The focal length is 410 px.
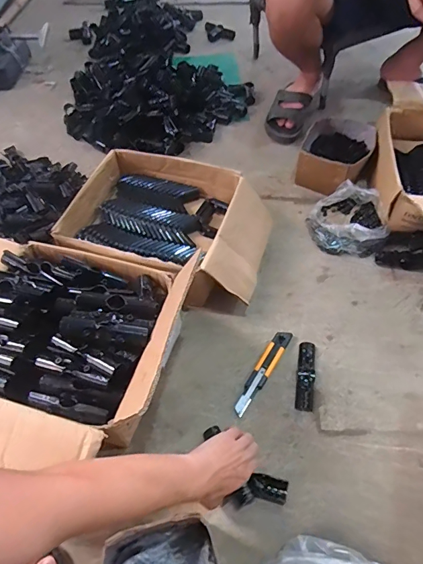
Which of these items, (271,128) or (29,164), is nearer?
(29,164)

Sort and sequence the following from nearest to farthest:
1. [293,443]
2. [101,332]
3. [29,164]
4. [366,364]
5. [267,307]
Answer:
[101,332] → [293,443] → [366,364] → [267,307] → [29,164]

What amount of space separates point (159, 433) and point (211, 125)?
0.871 m

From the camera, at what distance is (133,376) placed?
1.997 ft

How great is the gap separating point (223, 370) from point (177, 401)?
10.5 centimetres

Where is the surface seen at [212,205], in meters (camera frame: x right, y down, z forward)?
(0.002, -0.177, 0.944)

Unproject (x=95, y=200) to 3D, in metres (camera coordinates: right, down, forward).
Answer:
(-0.264, -0.186, 0.931)

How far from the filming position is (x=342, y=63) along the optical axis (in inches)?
49.89

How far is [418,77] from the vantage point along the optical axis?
1.197 m

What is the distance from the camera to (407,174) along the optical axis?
98.3cm

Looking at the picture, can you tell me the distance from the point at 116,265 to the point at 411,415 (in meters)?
0.597

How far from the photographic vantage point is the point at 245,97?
1.265m

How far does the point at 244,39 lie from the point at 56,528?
5.343 ft

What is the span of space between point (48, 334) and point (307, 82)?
3.294 feet

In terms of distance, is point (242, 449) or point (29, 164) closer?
point (242, 449)

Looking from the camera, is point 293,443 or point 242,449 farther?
point 293,443

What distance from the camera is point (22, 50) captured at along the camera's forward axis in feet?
4.488

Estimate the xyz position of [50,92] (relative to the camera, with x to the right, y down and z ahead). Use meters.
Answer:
(-0.534, -0.627, 1.358)

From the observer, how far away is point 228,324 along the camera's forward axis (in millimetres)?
834

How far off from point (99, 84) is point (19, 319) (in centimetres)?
85.5

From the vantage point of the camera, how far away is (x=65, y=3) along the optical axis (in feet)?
5.905

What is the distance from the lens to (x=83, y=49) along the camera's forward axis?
4.913 ft

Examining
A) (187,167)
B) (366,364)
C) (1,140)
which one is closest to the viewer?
(366,364)
